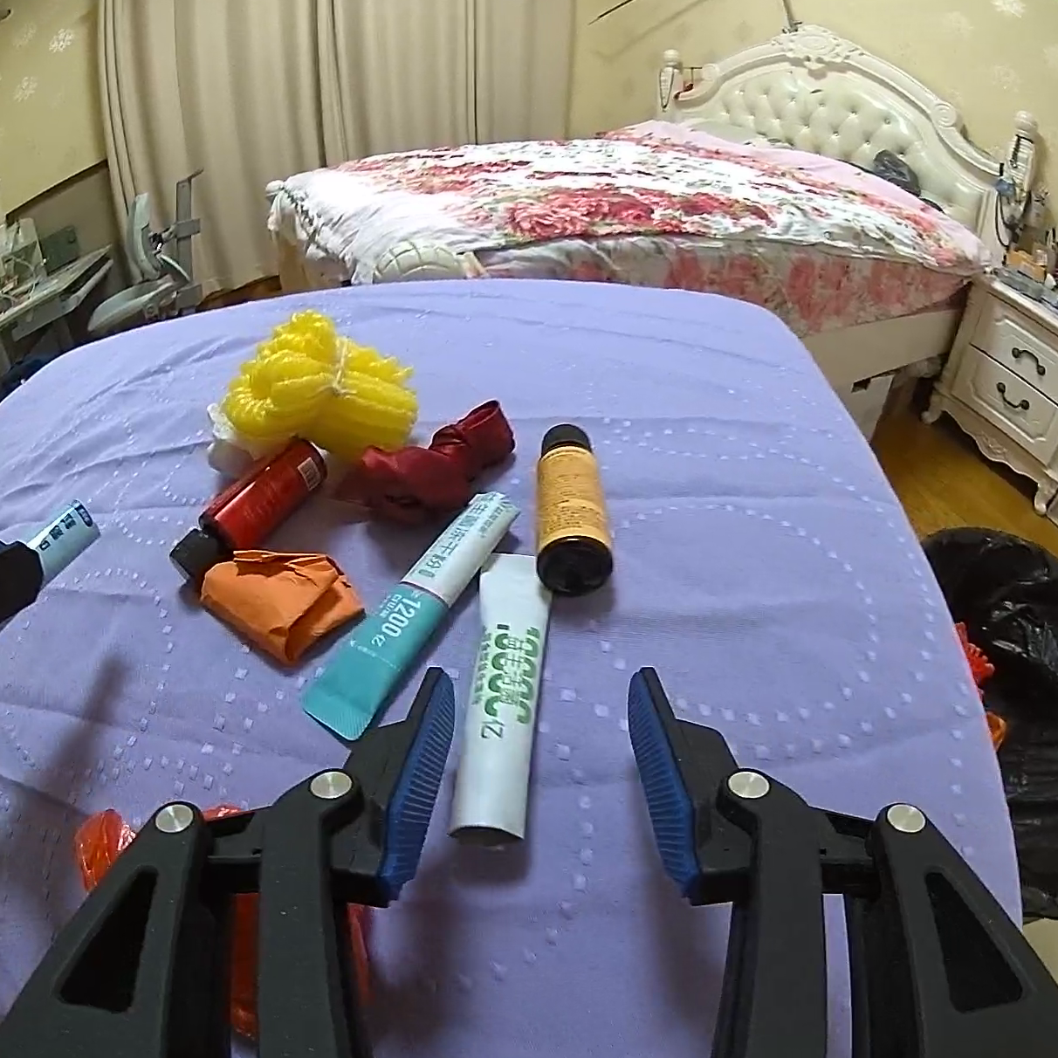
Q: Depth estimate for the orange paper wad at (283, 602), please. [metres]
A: 0.150 m.
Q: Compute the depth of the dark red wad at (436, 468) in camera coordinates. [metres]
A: 0.175 m.
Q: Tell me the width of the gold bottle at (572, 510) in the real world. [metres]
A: 0.022 m.
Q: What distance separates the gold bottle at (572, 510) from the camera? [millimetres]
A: 164 mm.
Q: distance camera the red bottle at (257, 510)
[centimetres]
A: 17.8 cm.
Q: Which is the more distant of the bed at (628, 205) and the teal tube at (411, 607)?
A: The bed.
